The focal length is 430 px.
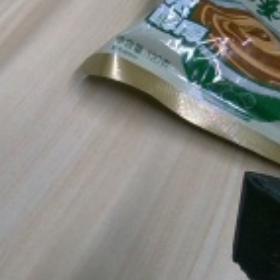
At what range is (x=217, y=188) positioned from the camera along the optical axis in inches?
6.72

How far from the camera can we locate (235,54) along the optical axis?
18.3 centimetres

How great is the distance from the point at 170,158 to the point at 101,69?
4.4 centimetres

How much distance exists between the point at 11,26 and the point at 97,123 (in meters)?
0.06

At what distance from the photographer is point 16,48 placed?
0.596 feet

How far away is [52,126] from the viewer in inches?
6.53

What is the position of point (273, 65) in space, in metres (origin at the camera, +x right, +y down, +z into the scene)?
(0.053, -0.030, 0.188)

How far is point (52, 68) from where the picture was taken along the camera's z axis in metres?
0.18

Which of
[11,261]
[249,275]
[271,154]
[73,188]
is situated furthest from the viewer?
[271,154]

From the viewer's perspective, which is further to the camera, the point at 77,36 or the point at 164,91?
the point at 77,36

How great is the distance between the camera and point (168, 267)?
148mm

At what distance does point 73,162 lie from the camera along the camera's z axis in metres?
0.16

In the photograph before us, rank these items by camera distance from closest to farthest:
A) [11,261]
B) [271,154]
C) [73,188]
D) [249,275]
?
[249,275], [11,261], [73,188], [271,154]

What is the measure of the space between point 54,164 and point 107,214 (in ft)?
0.09

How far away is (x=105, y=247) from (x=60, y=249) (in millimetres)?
16

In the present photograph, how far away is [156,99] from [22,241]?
83mm

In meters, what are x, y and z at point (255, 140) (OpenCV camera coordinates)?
(0.044, 0.001, 0.178)

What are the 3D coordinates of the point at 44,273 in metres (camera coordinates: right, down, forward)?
(-0.031, 0.044, 0.136)

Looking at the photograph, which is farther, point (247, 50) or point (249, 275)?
point (247, 50)

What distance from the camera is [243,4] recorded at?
0.21m

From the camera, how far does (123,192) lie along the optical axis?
0.521 ft
